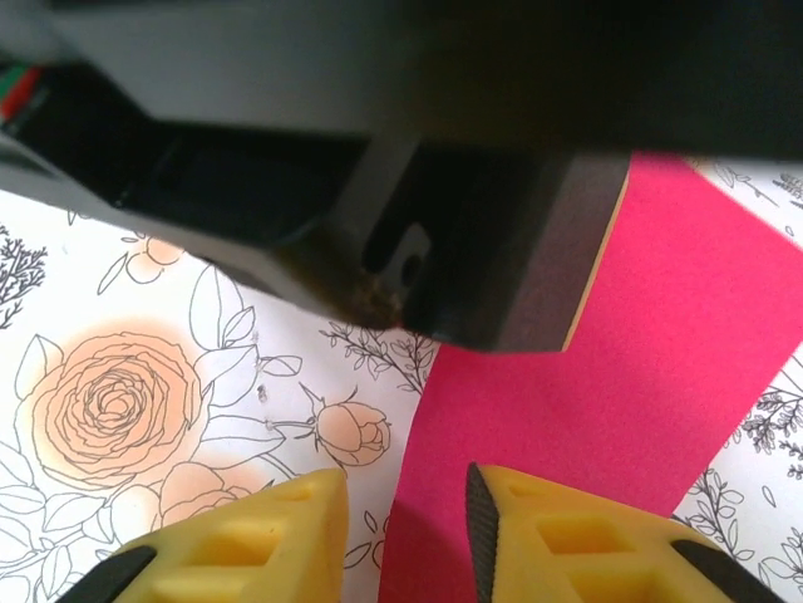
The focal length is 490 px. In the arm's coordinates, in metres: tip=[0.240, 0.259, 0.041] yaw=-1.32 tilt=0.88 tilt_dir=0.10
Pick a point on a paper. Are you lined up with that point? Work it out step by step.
Paper: pixel (653, 364)
Where the gripper would land if lowered straight down: (389, 496)
Gap right in the picture ≈ 0.075 m
Gap up in the picture ≈ 0.034 m
Picture right, in the arm's axes = (cos(yaw), sin(yaw)) = (cos(-1.32), sin(-1.32)) = (0.248, -0.969)
Picture up, in the arm's axes = (-sin(yaw), cos(yaw)) = (0.969, 0.248)
Move = gap right × picture right + gap up × picture up = 0.075 × (0.248, -0.969) + 0.034 × (0.969, 0.248) = (0.052, -0.064) m
Target = tip + move = (0.240, 0.259) + (0.052, -0.064) = (0.292, 0.195) m
Length of the move = √(0.052² + (-0.064)²) = 0.082 m
Lined up (within 0.02 m)? 0.082 ≥ 0.02, so no
